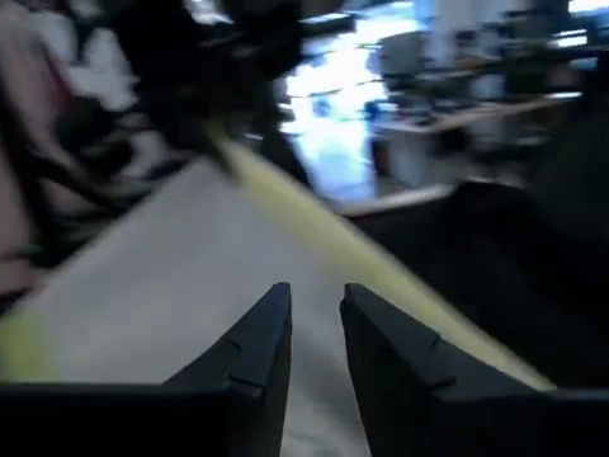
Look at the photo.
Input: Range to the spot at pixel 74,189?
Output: 581 millimetres
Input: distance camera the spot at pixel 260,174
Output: 257 millimetres
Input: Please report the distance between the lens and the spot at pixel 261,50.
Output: 289 millimetres
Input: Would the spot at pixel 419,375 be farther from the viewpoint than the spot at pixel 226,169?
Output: nope
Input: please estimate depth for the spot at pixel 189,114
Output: 265 millimetres
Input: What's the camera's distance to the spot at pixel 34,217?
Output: 579 millimetres
